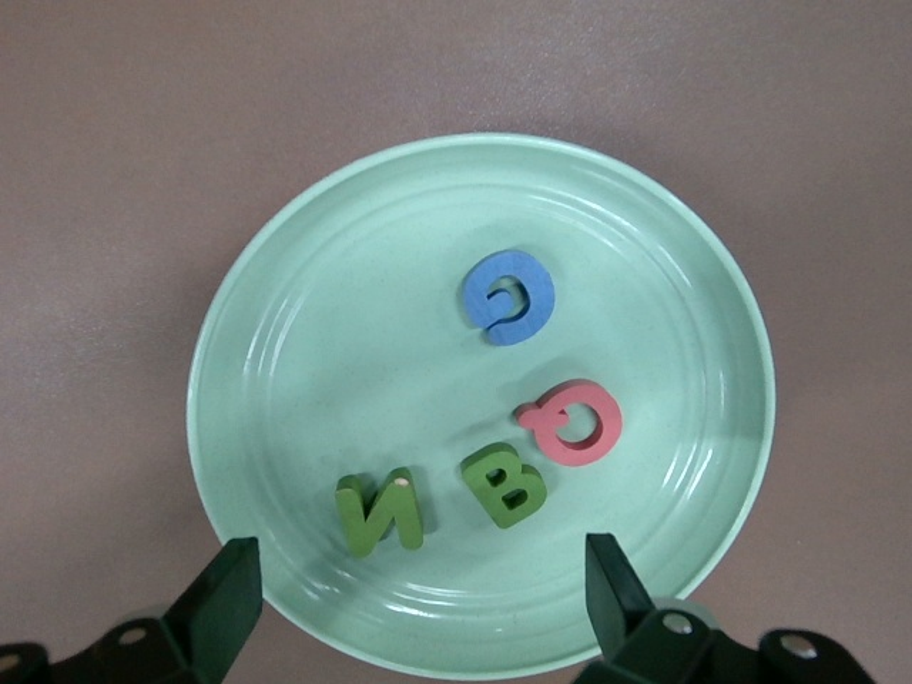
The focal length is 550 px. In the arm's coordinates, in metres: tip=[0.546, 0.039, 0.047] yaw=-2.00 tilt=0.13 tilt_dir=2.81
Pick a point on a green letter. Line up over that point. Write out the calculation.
Green letter: pixel (505, 485)
Spot straight below the gripper: (427, 468)
Error right in the image ≈ 0.028 m
Error up in the image ≈ -0.005 m
Image right, in the arm's axes = (cos(yaw), sin(yaw)) = (cos(-2.00), sin(-2.00)) = (-0.416, -0.909)
Image up, in the arm's axes = (-sin(yaw), cos(yaw)) = (0.909, -0.416)
Move = error right × image right + error up × image up = 0.028 × (-0.416, -0.909) + (-0.005) × (0.909, -0.416) = (-0.016, -0.023) m
Goal = tip + move = (0.546, 0.039) + (-0.016, -0.023) = (0.530, 0.016) m
Length of the move = √((-0.016)² + (-0.023)²) = 0.028 m
Lined up before moving (within 0.02 m)? 0.028 ≥ 0.02, so no
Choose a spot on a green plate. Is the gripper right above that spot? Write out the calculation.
Green plate: pixel (344, 362)
Spot straight below the gripper: (427, 468)
Error right in the image ≈ -0.030 m
Error up in the image ≈ 0.044 m
Image right, in the arm's axes = (cos(yaw), sin(yaw)) = (cos(-2.00), sin(-2.00)) = (-0.416, -0.909)
Image up, in the arm's axes = (-sin(yaw), cos(yaw)) = (0.909, -0.416)
Move = error right × image right + error up × image up = -0.030 × (-0.416, -0.909) + 0.044 × (0.909, -0.416) = (0.052, 0.009) m
Goal = tip + move = (0.546, 0.039) + (0.052, 0.009) = (0.598, 0.048) m
Length of the move = √(0.052² + 0.009²) = 0.053 m
Lined up (within 0.02 m)? 0.053 ≥ 0.02, so no
